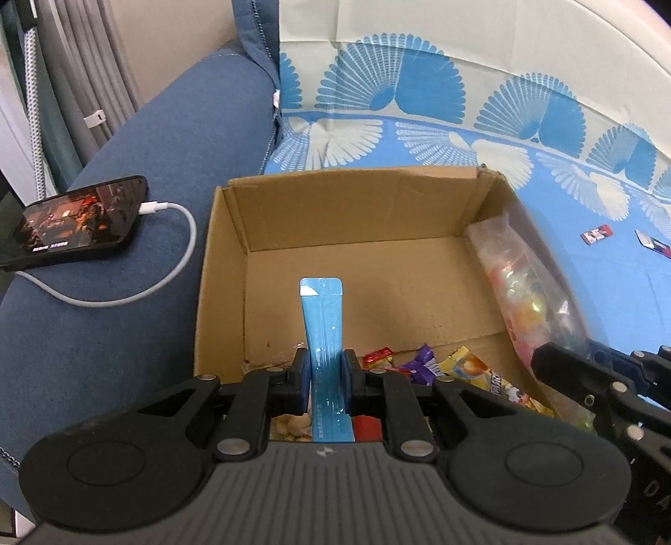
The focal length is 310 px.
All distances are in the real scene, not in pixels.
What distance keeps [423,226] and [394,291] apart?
8.5 centimetres

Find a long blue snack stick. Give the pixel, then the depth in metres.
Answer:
(322, 319), 0.157 metres

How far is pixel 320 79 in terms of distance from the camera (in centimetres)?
45.5

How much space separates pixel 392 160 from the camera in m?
0.48

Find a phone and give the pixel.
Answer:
[80,220]

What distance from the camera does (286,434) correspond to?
0.23 meters

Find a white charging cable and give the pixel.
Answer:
(192, 237)

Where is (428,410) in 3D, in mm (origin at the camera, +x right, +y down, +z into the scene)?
(33, 42, 91)

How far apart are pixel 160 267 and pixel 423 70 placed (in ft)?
1.67

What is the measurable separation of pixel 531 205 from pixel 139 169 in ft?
1.81

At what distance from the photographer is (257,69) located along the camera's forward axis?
42.2 cm

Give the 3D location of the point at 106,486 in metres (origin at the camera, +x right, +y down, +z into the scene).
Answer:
(-0.042, 0.040, 0.038)

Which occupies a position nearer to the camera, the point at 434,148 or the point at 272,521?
the point at 272,521

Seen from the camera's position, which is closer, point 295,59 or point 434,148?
point 295,59

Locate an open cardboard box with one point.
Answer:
(218, 268)

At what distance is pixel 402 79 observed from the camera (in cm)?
45.2

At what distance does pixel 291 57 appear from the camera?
0.42m

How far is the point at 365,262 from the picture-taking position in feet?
1.11

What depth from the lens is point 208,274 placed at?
0.21m

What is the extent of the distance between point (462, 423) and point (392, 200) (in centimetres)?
26.3

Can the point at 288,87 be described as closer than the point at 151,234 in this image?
No
